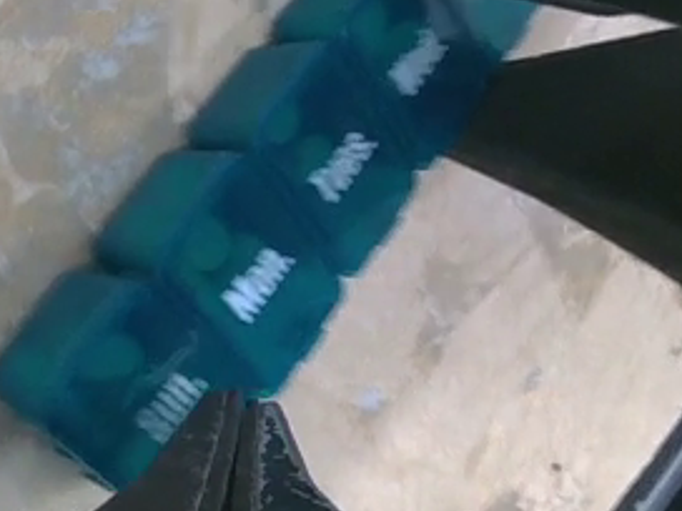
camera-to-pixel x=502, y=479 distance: 27 centimetres
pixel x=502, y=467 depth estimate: 27 centimetres
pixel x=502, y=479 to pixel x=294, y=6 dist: 15 centimetres
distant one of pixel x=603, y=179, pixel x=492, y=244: Pixel x=492, y=244
